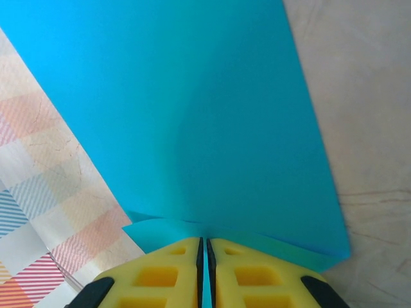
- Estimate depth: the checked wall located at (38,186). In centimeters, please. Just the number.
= 26.1
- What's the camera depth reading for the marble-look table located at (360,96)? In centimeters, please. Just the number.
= 4.1
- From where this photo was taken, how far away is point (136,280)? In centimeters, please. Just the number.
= 6.5
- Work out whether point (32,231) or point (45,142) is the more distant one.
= point (32,231)
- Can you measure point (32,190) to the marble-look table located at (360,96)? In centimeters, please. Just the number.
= 35.6
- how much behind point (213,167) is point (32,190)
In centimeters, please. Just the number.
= 23.3
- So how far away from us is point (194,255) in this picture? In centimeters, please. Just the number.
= 7.5
